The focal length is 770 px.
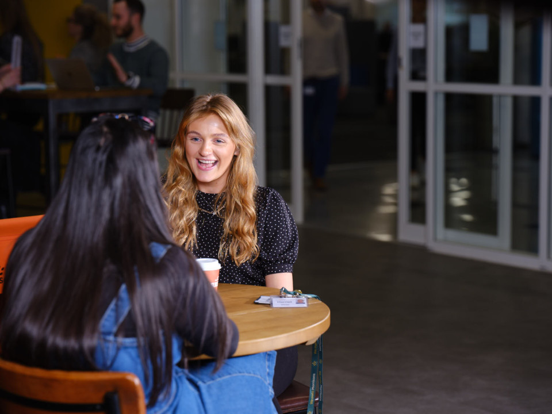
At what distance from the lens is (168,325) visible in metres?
1.37

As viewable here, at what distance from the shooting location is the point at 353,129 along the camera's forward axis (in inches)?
520

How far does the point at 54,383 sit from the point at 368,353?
234 centimetres

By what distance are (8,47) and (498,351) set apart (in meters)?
4.37

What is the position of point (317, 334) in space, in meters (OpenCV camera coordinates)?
(0.09, 0.29, 1.75)

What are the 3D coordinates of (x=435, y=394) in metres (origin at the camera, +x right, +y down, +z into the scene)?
(0.61, 0.72, 2.96)

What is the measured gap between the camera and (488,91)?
4934mm

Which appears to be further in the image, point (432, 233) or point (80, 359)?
point (432, 233)

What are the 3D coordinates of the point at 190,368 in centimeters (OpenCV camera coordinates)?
(-18, 35, 167)

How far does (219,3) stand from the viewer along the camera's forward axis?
269 inches

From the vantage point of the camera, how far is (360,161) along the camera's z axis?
31.8ft

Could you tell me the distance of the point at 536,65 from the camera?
4.69 metres

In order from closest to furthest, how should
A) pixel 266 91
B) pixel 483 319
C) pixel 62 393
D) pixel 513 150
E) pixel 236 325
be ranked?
pixel 62 393 < pixel 236 325 < pixel 483 319 < pixel 513 150 < pixel 266 91

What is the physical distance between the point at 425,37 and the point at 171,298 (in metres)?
4.27

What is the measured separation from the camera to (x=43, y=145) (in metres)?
6.42

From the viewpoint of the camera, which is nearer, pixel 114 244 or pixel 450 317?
pixel 114 244

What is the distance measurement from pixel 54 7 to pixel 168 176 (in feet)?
20.3

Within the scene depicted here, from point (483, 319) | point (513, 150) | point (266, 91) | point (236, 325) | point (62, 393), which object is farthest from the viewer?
point (266, 91)

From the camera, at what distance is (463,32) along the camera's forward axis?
5047 mm

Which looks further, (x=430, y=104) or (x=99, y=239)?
(x=430, y=104)

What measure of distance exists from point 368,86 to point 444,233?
1163 cm

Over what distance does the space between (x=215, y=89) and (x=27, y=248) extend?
5677 mm

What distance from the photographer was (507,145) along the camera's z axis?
4.92 metres
